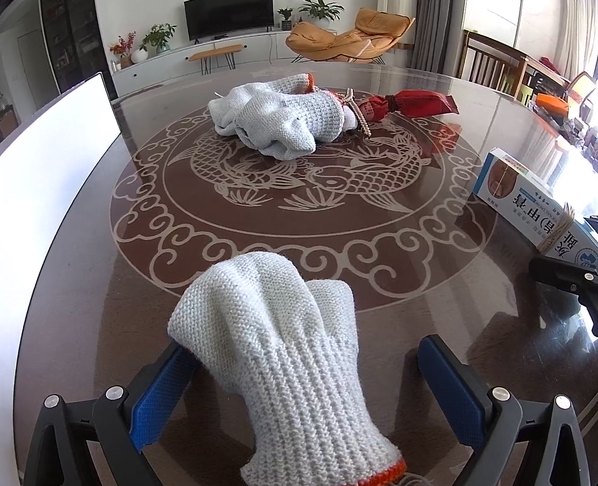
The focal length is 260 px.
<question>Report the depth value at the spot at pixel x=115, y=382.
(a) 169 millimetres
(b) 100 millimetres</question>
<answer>b</answer>
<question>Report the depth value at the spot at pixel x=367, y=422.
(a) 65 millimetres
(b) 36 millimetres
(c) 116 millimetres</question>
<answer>a</answer>
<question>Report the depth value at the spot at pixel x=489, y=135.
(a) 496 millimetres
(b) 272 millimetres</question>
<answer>b</answer>
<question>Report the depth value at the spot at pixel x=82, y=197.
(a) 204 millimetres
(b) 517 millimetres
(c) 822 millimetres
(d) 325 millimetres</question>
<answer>a</answer>
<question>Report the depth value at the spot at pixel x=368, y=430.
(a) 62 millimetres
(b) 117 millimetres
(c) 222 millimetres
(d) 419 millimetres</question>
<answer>a</answer>
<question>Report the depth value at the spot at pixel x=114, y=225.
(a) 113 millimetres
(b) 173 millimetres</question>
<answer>b</answer>
